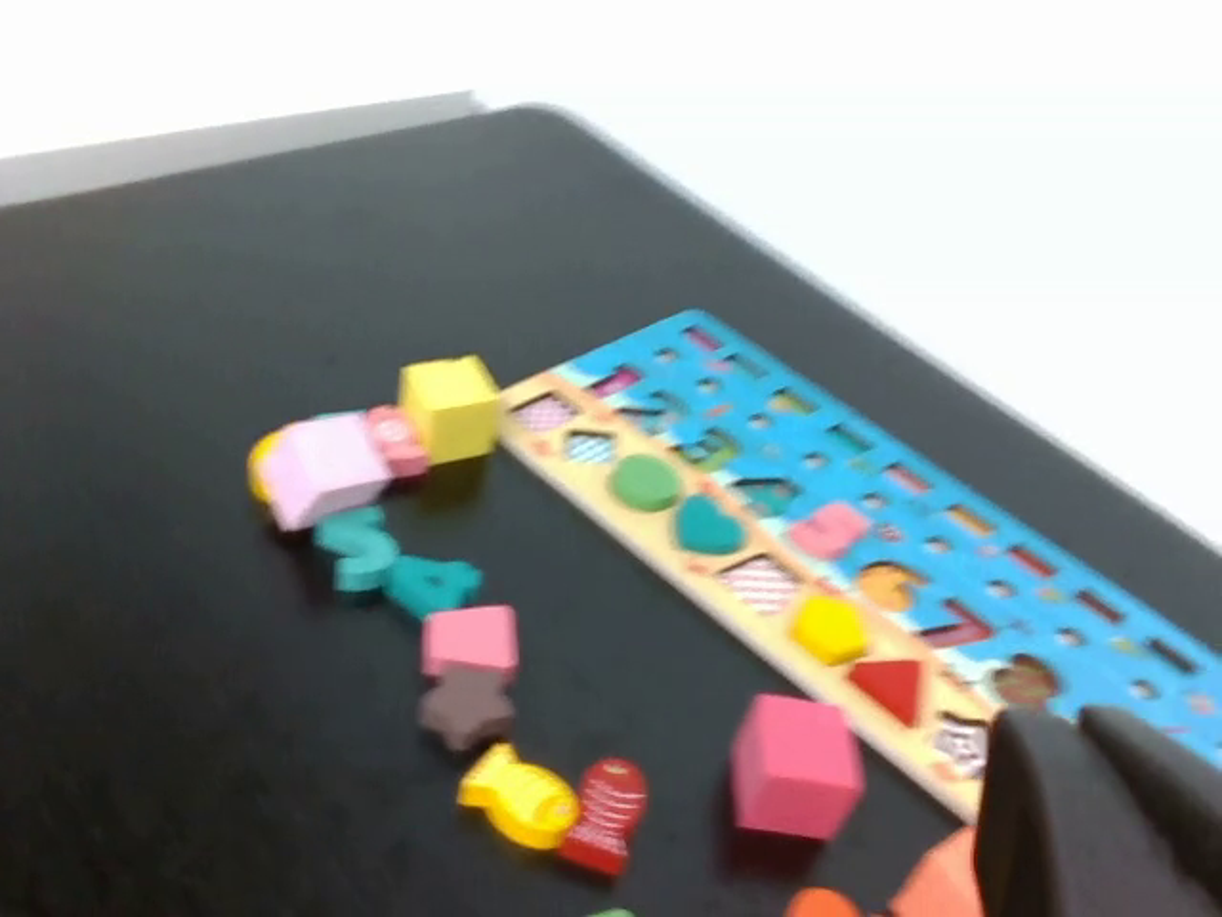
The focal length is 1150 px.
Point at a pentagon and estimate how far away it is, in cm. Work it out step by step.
Pixel: (827, 625)
Opposite edges: (791, 630), (863, 630)
Span in the image = 863 − 791 = 72 px
Physical span ≈ 3.2 cm
Depth = focal length × physical span / span in the image = 1150 × 3.2 / 72 = 51.1 cm
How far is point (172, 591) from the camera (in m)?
0.458
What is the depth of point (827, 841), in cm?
42.4
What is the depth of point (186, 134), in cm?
74.7
